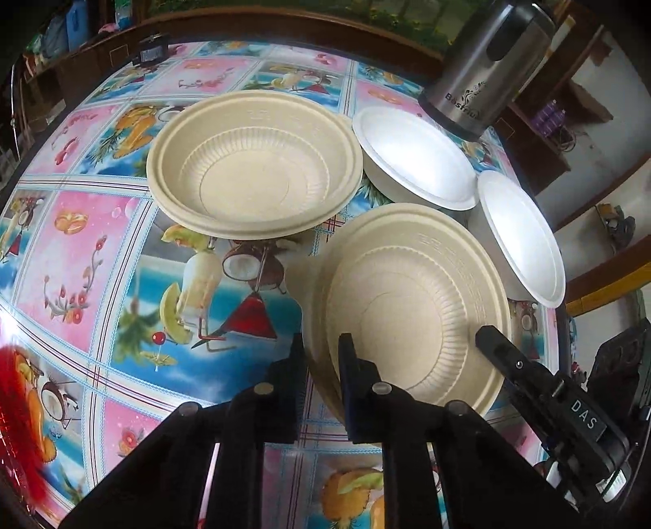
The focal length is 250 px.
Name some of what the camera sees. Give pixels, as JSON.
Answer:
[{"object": "steel flask", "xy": [483, 73]}]

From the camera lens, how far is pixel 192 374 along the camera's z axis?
5.00 inches

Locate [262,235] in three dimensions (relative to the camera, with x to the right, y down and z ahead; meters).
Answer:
(-0.030, -0.020, 0.120)

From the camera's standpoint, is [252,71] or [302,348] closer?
[302,348]

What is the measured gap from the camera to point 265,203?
0.587 feet

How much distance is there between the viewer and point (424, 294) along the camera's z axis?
0.551ft

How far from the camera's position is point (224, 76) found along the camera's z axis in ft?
0.783

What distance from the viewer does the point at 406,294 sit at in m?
0.164

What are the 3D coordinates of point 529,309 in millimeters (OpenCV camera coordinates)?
(238, 39, 216)

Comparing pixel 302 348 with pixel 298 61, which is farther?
pixel 298 61

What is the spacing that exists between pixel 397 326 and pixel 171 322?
0.477 ft

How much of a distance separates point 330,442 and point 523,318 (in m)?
0.237

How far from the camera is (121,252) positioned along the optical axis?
0.455 feet

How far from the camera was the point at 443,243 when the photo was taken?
0.154 metres

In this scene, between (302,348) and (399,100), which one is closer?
(302,348)

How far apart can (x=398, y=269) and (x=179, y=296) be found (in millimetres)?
144

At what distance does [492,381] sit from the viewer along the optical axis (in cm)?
12.5

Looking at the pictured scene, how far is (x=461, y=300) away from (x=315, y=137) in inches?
6.64
